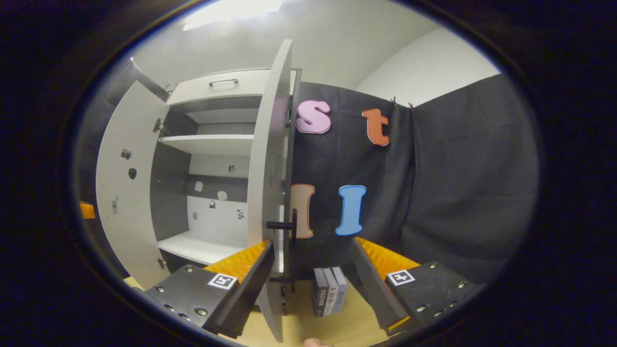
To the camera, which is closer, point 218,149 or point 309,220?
point 218,149

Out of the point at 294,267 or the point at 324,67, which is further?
the point at 324,67

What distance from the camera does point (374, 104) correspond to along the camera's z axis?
0.830m

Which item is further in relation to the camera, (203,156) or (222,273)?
(203,156)

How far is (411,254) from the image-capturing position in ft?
2.204

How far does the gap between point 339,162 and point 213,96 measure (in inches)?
25.54

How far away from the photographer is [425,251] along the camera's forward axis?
0.592 meters

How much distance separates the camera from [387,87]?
1244 mm

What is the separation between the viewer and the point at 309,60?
1.509 metres

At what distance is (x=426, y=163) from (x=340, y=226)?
65.9 cm

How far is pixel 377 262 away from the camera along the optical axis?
0.091 meters

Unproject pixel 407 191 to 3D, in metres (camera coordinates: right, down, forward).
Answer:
(0.588, 0.100, 0.797)

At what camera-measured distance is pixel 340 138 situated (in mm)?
768

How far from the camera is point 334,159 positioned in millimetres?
757

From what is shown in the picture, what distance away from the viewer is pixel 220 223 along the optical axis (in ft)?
2.048

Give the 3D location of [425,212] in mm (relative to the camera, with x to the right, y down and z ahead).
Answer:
(655, 230, 675)

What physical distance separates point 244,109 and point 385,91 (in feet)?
4.971

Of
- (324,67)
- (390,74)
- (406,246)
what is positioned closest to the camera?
(406,246)

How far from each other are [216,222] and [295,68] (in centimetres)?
84.3

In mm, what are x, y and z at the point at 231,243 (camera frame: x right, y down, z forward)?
(-381, 371, 624)

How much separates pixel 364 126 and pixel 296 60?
1.695 meters

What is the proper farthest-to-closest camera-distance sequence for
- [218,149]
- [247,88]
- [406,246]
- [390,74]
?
[390,74], [406,246], [218,149], [247,88]

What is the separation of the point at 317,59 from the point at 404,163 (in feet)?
6.193
